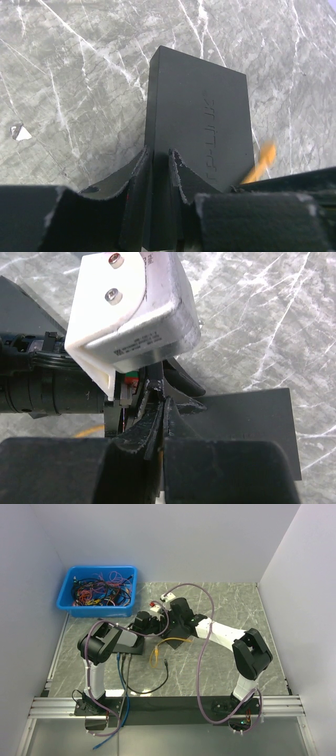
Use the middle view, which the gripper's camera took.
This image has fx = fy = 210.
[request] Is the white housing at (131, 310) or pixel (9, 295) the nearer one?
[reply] That's the white housing at (131, 310).
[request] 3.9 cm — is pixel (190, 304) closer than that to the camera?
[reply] nope
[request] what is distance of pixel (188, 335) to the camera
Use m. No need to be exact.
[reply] 0.08 m from the camera.
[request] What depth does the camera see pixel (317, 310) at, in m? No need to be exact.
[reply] 0.25 m.
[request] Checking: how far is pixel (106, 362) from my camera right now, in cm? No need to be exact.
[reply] Its depth is about 9 cm.
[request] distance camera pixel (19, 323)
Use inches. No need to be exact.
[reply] Estimated at 10 in.
